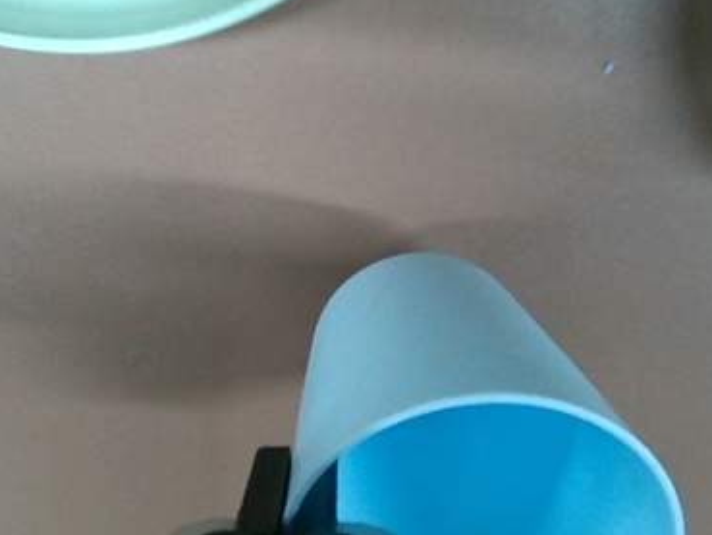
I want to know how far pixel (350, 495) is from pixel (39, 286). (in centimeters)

Approx. 11.2 centimeters.

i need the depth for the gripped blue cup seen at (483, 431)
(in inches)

Approx. 8.2 inches.

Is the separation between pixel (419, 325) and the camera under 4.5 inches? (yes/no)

No.

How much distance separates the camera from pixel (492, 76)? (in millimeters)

Approx. 209 millimeters.

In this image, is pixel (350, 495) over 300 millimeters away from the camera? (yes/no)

No.

